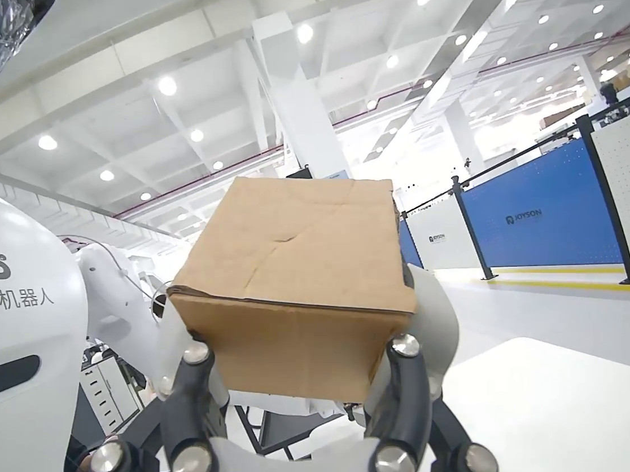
Compute the depth of the carton at <296, 287> in camera coordinates.
approx. 0.088 meters
Would the carton at <296, 287> make it through a 0.058 meters-wide passage? True or false?
false
